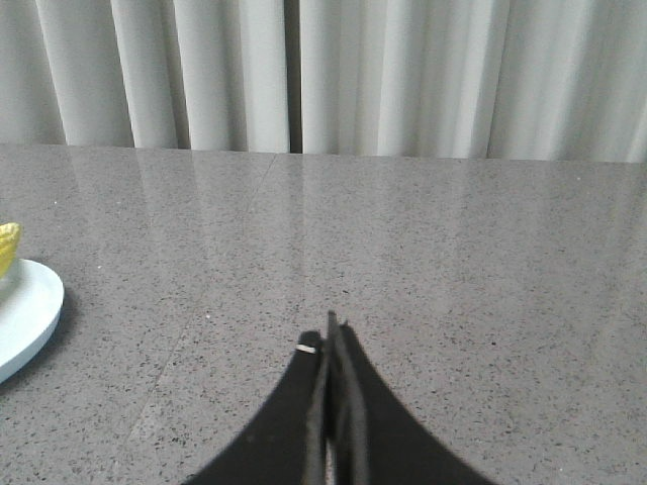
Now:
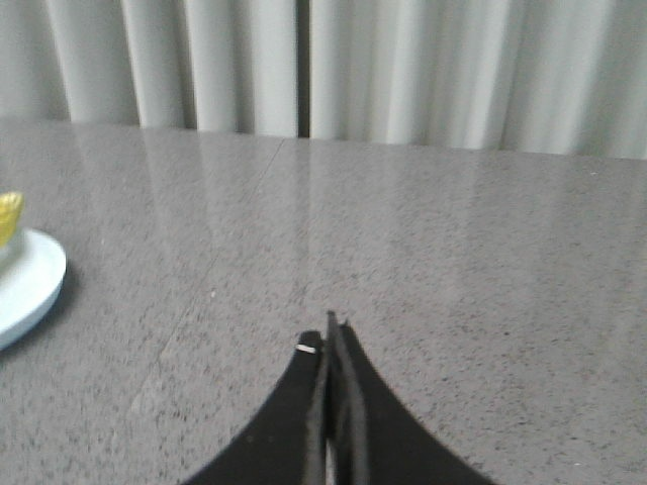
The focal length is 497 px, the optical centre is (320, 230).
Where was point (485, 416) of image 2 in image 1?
[474, 427]
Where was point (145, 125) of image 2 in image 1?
[138, 146]
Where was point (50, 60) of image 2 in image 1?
[42, 86]
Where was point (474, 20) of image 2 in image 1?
[456, 33]
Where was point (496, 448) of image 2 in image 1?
[484, 457]
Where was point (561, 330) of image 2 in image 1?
[547, 338]
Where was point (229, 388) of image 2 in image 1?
[226, 411]
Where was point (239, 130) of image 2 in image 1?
[231, 148]
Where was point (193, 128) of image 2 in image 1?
[186, 148]
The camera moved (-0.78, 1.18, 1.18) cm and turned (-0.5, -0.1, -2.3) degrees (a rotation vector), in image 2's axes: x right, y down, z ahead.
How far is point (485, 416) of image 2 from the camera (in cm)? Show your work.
Same point in image 1: (474, 427)
Lens distortion: small
With the camera's turn undone = (474, 427) rotated by (0.5, 0.1, 2.3) degrees = (466, 428)
Disparity in x = 466 − 485 = -19 px
Pixels from centre = 466 − 320 = 146 px
Depth = (focal length × move right − pixels from centre × move ahead) ÷ disparity = (497 × (-0.78) − 146 × 1.18) ÷ (-19) = (-387.66 − 172.28) ÷ (-19) = -559.94 ÷ (-19) = 29.5 cm
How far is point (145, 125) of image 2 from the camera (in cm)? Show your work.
Same point in image 1: (138, 146)
Lens distortion: small
With the camera's turn undone = (138, 146) rotated by (0.5, 0.1, 2.3) degrees = (142, 134)
Disparity in y = 134 − 125 = 9 px, too small to triangulate
Estimated depth ≈ 76.1 cm
